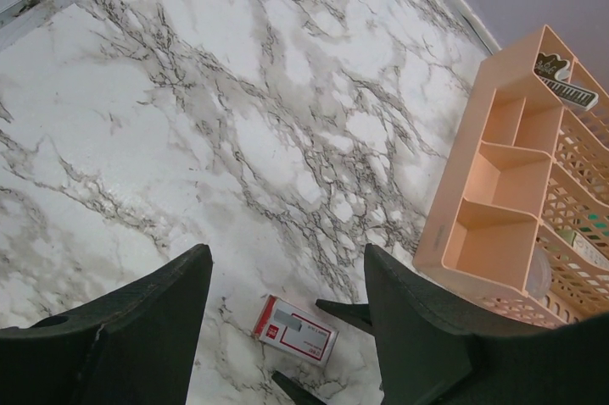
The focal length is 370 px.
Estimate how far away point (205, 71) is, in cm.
33.2
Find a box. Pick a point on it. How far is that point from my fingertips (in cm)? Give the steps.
Where the fingertips would meet: at (286, 252), depth ≈ 14.9 cm
Box: at (289, 329), depth ≈ 31.4 cm
Forward = object depth − fingertip depth = 31.4 − 14.9 = 16.5 cm
Right of the fingertips ≈ -0.6 cm
Down from the fingertips ≈ 8.7 cm
Distance = √(forward² + right² + down²) = √(16.5² + (-0.6)² + 8.7²) = 18.7 cm
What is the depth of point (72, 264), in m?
0.265
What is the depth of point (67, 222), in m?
0.267
